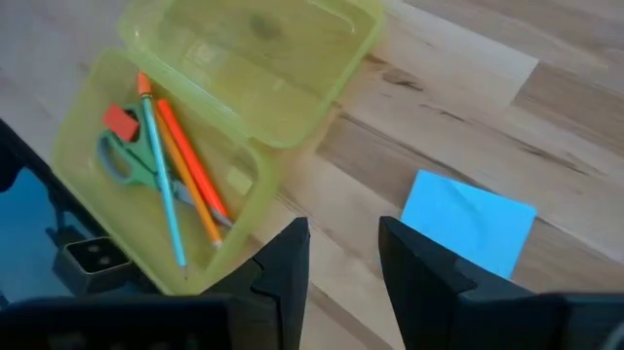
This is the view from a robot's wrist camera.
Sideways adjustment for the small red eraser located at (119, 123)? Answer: Left: 0.209 metres
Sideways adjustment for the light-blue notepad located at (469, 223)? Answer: Right: 0.090 metres
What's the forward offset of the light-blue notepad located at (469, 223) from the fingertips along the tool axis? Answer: 0.093 metres
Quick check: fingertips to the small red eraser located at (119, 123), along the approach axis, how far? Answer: 0.213 metres
